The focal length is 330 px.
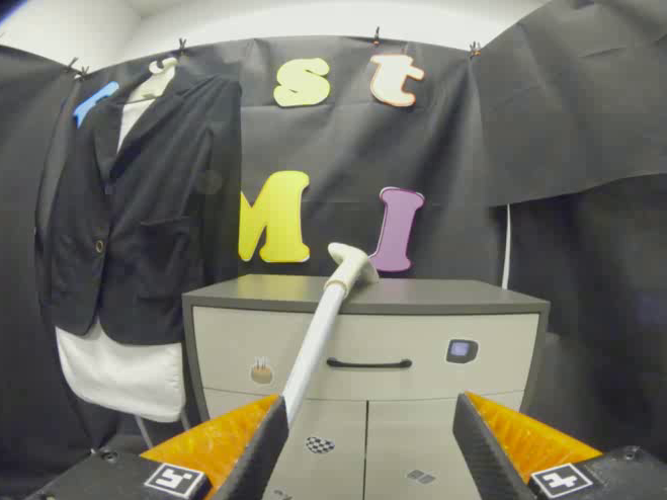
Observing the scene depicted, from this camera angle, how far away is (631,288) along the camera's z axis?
1.515 feet

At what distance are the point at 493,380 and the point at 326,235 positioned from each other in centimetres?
73.9

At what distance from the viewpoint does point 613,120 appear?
1.380 ft

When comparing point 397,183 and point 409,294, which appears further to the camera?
point 397,183

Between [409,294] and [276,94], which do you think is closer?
[409,294]

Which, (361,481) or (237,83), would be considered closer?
(361,481)

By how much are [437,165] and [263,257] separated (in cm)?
68.1

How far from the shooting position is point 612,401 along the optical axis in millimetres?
447

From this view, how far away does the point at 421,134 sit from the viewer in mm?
1030

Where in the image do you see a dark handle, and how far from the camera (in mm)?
(369, 365), 420 mm

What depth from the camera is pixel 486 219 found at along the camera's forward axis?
97.3 cm

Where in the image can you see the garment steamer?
(352, 263)

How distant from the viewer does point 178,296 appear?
1.704 feet

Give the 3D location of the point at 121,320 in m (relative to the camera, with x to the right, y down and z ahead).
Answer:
(-0.394, 0.135, 0.490)

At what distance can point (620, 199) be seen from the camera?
0.485 metres

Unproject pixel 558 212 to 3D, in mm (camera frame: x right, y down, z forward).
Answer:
(586, -129, 709)

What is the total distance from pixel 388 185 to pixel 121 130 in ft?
2.674

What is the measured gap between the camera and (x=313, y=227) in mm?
1043

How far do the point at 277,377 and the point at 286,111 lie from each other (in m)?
0.978
